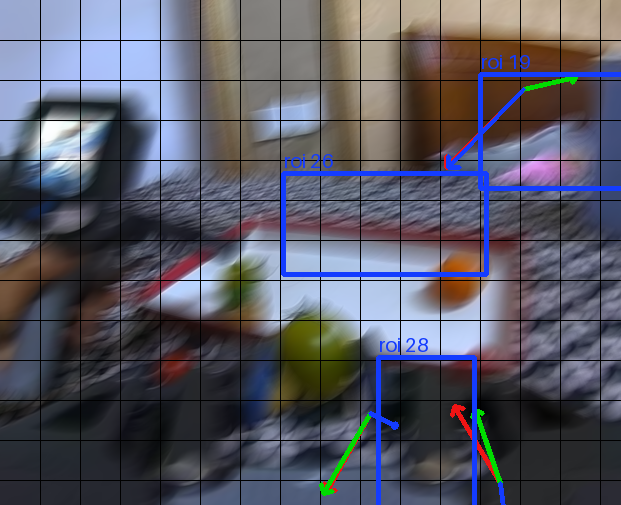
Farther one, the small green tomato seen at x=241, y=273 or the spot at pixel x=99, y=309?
The small green tomato seen at x=241, y=273

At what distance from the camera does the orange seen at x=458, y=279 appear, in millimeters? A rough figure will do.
Roughly 335 mm

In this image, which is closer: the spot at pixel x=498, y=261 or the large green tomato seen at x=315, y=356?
The large green tomato seen at x=315, y=356

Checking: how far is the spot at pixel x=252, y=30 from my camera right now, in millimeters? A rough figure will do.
Roughly 1051 mm

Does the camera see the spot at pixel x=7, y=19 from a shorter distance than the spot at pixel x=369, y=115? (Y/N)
Y

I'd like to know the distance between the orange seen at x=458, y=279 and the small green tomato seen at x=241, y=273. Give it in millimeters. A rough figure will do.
Roughly 189 mm

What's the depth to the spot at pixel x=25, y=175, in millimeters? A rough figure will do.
Roughly 208 mm

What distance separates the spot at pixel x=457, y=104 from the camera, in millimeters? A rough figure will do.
Roughly 1248 mm

